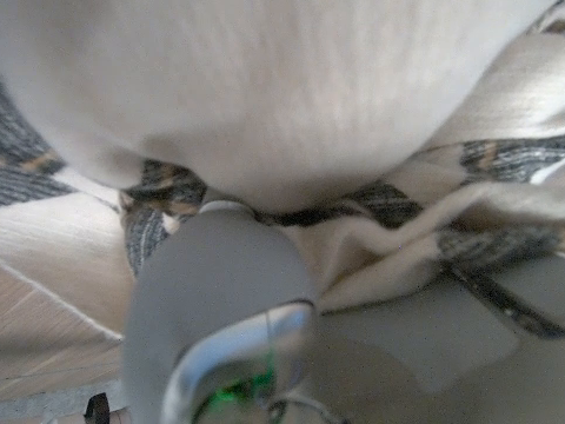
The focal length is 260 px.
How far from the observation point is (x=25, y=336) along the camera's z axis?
1.106ft

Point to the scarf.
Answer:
(276,106)

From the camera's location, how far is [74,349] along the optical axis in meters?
0.44

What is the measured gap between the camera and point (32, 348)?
0.38 meters

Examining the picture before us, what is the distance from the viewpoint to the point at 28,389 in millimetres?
589

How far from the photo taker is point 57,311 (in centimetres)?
30.7

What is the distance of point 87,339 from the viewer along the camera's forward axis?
1.378ft

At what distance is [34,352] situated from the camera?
0.40 m
